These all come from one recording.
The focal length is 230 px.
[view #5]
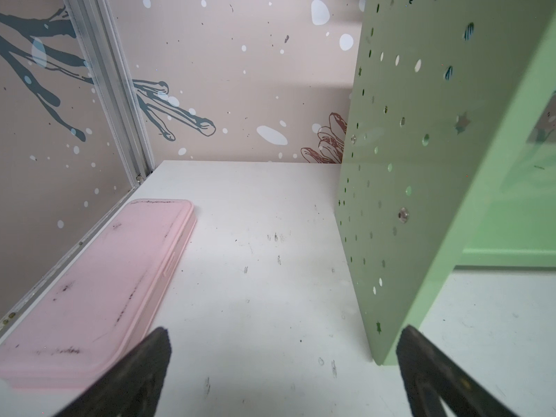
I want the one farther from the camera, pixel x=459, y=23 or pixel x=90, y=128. Pixel x=90, y=128.
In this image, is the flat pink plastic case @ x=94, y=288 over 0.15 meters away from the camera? Yes.
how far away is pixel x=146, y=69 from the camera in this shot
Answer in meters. Roughly 0.414 meters.
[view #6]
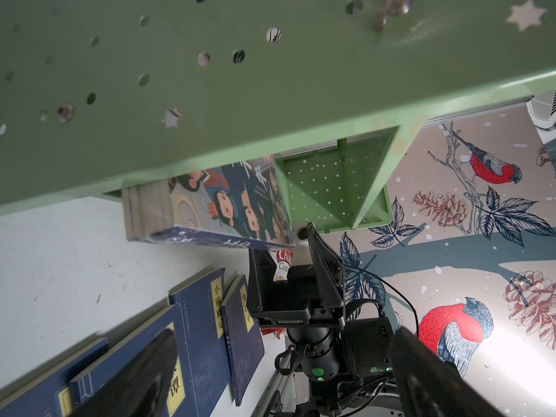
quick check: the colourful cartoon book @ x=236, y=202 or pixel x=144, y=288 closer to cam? The colourful cartoon book @ x=236, y=202.
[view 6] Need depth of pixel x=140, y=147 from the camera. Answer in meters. Roughly 0.097 meters.
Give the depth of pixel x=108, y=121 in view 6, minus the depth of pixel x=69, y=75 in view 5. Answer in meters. -0.240 meters.
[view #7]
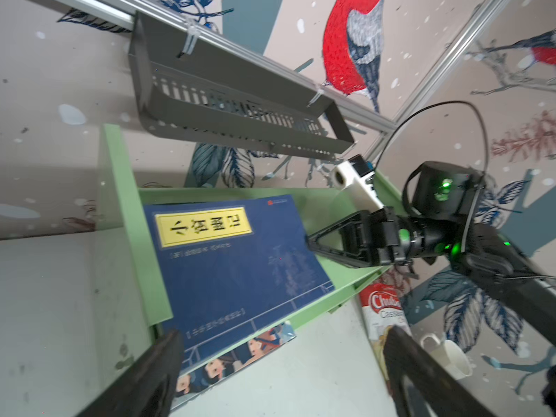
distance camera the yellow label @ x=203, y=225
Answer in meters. Roughly 0.232 meters.
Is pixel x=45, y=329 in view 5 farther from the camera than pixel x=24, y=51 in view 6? Yes.
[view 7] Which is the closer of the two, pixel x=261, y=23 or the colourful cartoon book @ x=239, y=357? The colourful cartoon book @ x=239, y=357.
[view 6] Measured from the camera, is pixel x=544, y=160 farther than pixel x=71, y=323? Yes.
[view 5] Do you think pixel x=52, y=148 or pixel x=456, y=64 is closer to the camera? Pixel x=456, y=64.
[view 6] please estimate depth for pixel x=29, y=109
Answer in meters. Roughly 0.121 meters.
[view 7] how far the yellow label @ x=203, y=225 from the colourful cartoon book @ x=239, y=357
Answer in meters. Roughly 0.208 meters.
